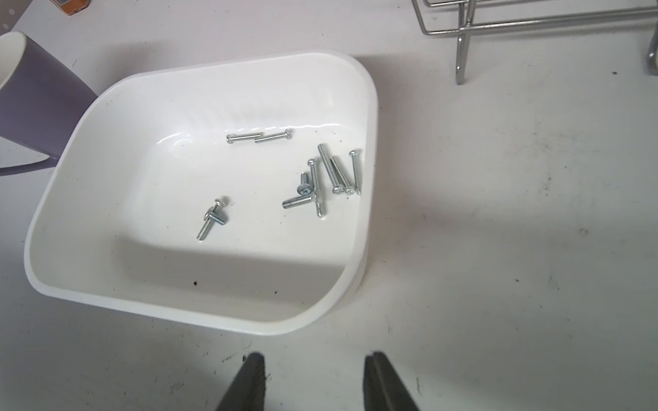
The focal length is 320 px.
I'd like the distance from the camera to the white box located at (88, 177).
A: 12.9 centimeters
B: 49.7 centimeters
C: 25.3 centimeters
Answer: C
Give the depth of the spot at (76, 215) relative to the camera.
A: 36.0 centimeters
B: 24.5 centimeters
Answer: B
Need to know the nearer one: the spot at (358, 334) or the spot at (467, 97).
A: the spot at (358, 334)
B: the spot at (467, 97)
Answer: A
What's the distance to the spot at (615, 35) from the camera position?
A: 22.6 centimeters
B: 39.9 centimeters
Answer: A
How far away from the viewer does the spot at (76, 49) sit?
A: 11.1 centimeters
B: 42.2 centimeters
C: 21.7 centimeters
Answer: B
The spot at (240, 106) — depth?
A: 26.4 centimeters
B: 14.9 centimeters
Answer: A
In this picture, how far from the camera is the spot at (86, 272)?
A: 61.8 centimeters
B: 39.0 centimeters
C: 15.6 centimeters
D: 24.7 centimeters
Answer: D
